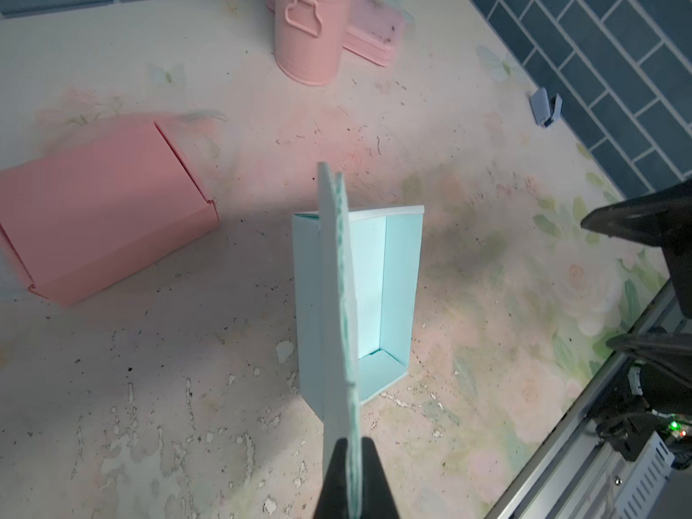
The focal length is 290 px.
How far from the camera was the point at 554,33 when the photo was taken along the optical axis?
58.4cm

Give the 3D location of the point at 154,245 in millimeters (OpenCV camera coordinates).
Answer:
(-179, -11, 280)

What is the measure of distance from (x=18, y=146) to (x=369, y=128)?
386 millimetres

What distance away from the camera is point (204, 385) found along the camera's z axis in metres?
0.268

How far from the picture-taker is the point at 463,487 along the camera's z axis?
11.34 inches

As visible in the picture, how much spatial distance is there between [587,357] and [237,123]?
54.6 centimetres

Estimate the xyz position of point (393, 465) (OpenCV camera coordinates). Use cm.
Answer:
(4.8, 19.5, 28.0)

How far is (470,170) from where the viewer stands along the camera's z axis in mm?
451

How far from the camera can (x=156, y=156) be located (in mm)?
293

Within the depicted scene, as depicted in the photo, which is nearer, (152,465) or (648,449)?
(152,465)

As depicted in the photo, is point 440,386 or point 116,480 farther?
point 440,386

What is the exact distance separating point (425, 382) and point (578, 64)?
0.642 meters

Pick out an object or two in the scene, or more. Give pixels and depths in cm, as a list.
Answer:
- closed pink box (92,215): 25.9 cm

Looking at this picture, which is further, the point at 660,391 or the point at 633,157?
the point at 633,157

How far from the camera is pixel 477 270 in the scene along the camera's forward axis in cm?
38.9

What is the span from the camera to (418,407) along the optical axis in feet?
1.004

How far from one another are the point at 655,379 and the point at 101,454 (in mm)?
605

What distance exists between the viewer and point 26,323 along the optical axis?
25.5cm
